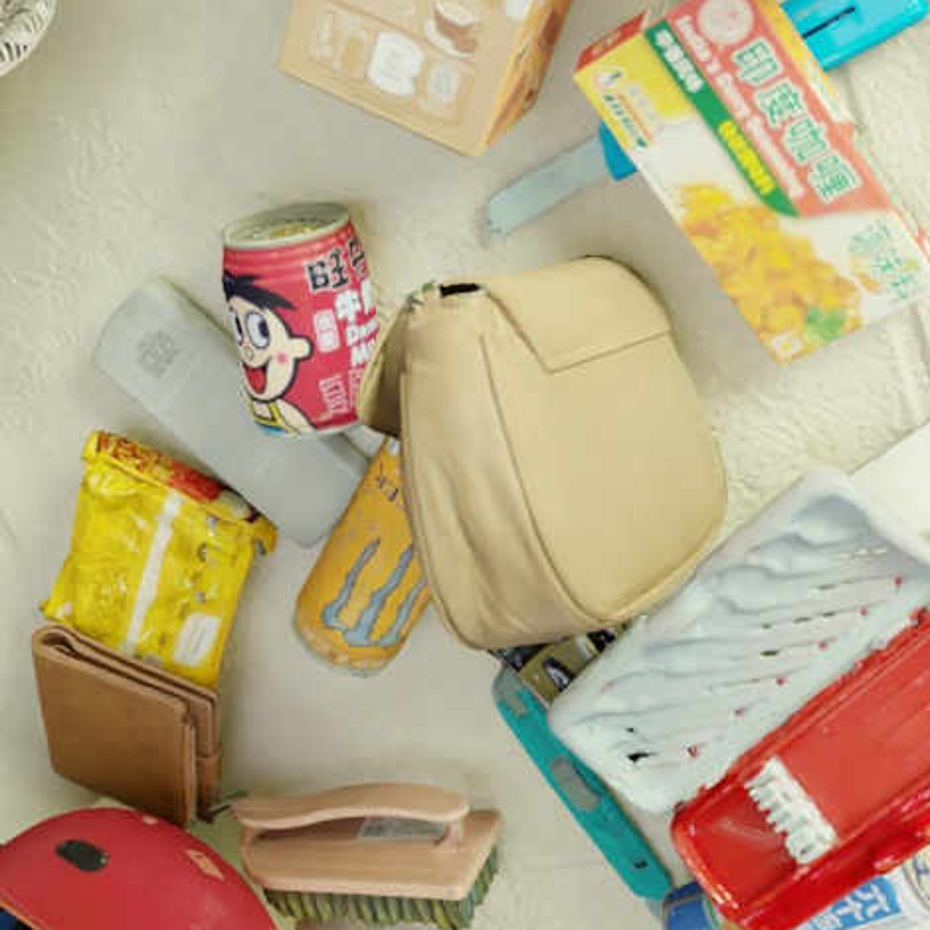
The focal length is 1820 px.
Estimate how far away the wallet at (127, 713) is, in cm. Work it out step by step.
Edge pixels: (39, 627), (209, 819)
Actual size ≈ 13.9 cm
Apparent size = √((209 - 39)² + (819 - 627)²) = 256 px
Depth = focal length · actual size / apparent size = 1820 · 13.9 / 256 = 98.8 cm
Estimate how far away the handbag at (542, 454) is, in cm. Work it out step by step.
Edge pixels: (475, 277), (607, 628)
Actual size ≈ 15.2 cm
Apparent size = √((607 - 475)² + (628 - 277)²) = 375 px
Depth = focal length · actual size / apparent size = 1820 · 15.2 / 375 = 73.8 cm
